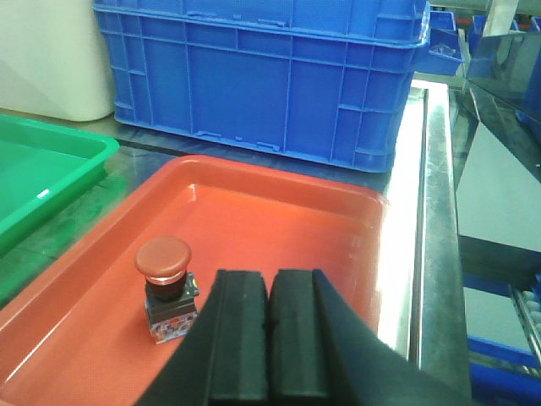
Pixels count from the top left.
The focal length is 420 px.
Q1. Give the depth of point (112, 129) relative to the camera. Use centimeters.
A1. 62.0 centimeters

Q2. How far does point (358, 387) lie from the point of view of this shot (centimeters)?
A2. 6.4 centimeters

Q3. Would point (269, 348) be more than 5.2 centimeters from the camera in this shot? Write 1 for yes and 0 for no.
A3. 1

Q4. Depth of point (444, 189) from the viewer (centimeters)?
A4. 47.1 centimeters

